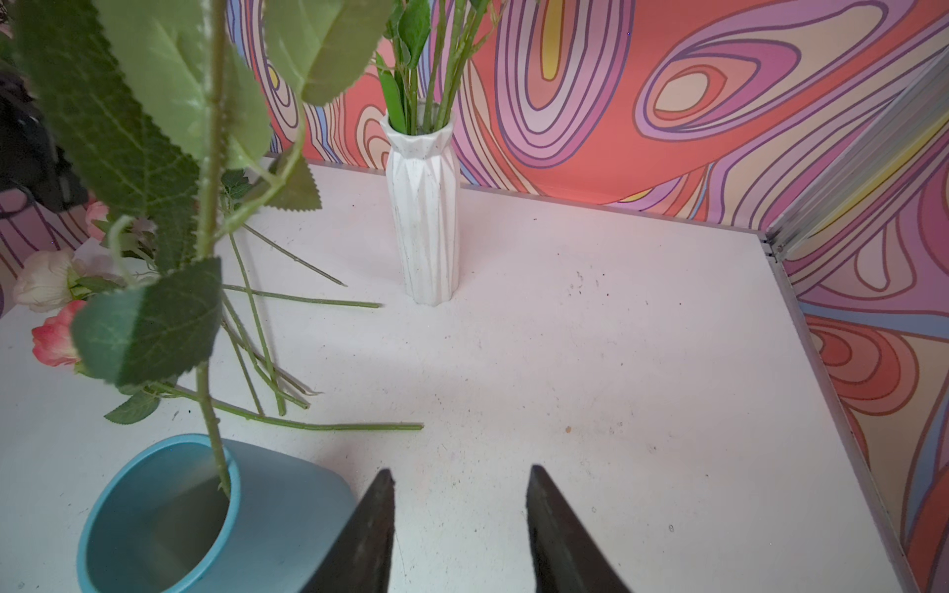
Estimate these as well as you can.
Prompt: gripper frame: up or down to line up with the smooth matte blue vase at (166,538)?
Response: Down

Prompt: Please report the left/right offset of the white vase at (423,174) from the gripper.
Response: Left 3.8 centimetres

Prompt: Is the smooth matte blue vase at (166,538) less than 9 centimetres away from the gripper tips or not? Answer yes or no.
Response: No

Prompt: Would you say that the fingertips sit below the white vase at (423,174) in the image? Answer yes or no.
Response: Yes

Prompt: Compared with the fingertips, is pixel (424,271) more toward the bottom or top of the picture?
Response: Top

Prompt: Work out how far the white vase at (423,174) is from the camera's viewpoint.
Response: 33.5 centimetres

